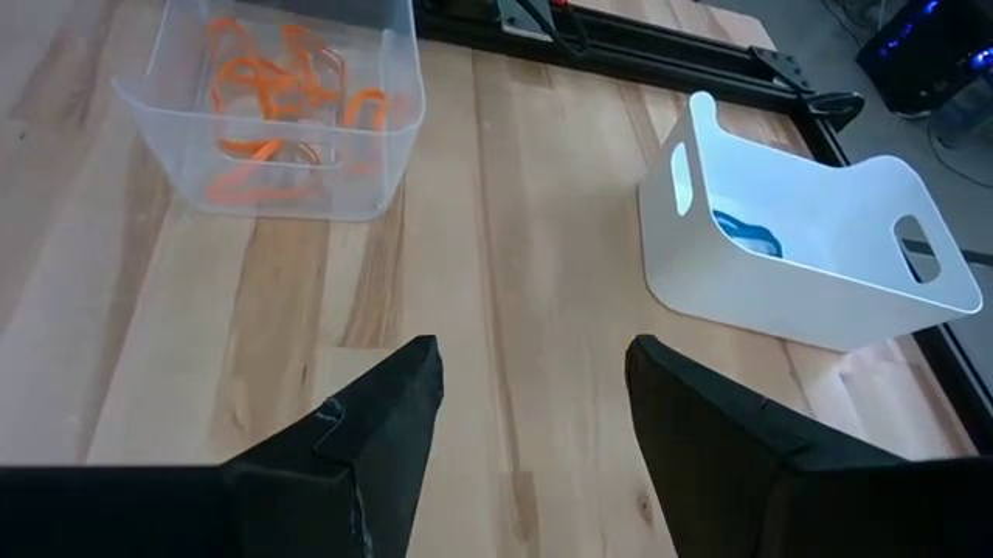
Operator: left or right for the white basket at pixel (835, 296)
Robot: Right
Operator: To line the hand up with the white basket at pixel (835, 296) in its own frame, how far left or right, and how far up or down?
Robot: Right: 19.6 cm, then down: 6.4 cm
